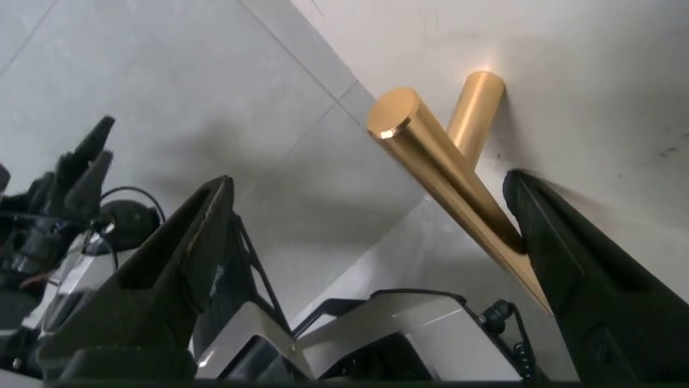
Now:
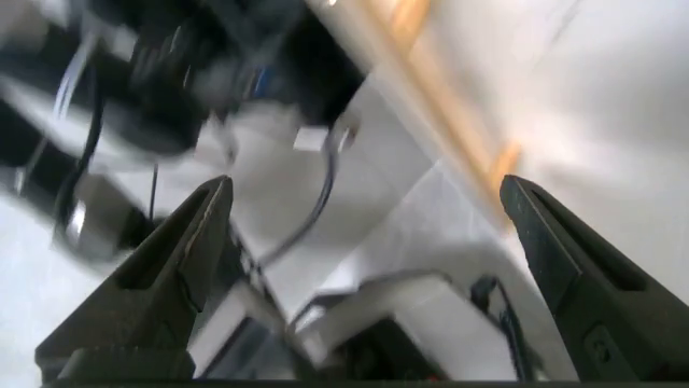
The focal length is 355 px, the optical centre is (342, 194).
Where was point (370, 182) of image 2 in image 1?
[393, 181]
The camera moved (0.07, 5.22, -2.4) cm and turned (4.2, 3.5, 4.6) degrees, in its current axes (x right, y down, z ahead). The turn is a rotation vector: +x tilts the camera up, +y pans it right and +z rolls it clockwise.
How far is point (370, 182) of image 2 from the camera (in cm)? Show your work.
Same point in image 1: (393, 181)
Lens distortion: small
With the camera's turn undone = (393, 181) rotated by (-4.2, -3.5, -4.6) degrees = (371, 204)
Shift in y = 204 − 182 = 22 px
Pixels from centre = 204 − 194 = 10 px
Depth = (focal length × move down − pixels from centre × move ahead) / shift = (355 × 5.22 − 10 × (-2.4)) / 22 = (1853.1 − (-24)) / 22 = 1877.1 / 22 = 85.3 cm
